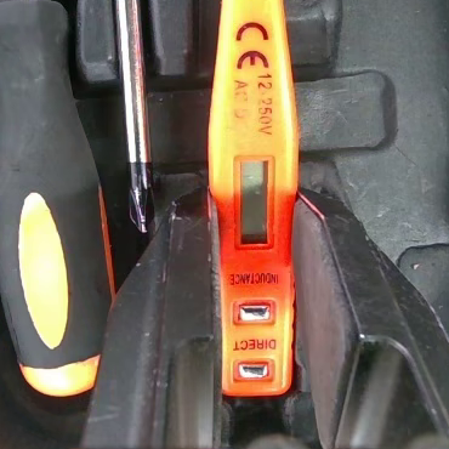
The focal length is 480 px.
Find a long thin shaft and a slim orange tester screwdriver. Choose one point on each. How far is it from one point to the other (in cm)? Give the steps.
Long thin shaft: at (130, 41), depth: about 9.8 cm
Slim orange tester screwdriver: at (249, 128), depth: about 8.8 cm
Difference in the image plane: about 3.0 cm
Depth difference = 9.8 - 8.8 = 1.0 cm
Straight-line distance = sqrt(difference in the image plane^2 + depth difference^2) = sqrt(3.0^2 + 1.0^2) = 3.2 cm
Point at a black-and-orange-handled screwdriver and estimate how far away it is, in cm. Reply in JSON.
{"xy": [44, 237], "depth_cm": 9.6}
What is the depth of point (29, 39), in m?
0.10
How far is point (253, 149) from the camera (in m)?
0.09
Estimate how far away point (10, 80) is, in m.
0.10
